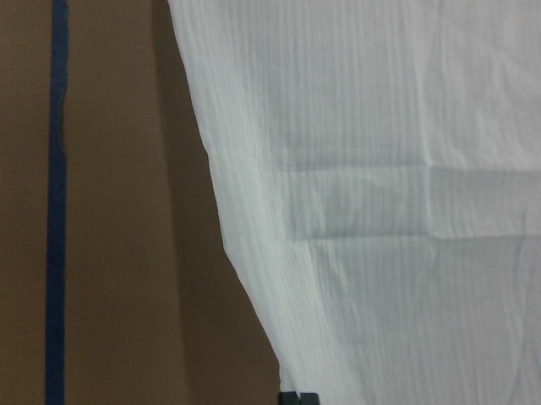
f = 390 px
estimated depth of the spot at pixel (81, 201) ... 0.22 m
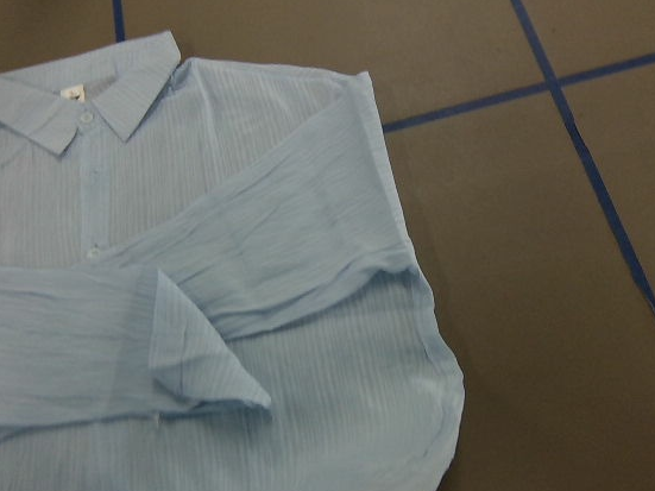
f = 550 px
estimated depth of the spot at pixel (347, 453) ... 0.39 m
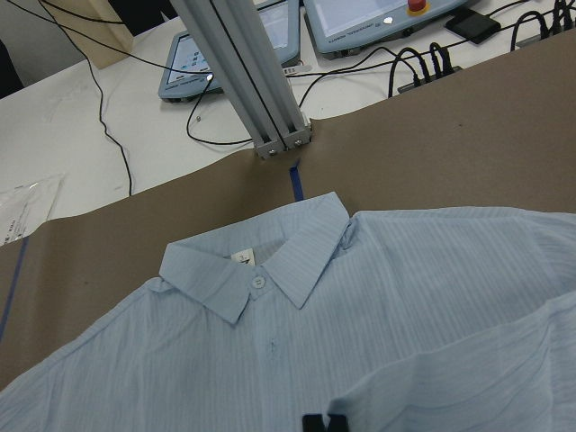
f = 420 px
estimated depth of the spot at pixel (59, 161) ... 0.87 m
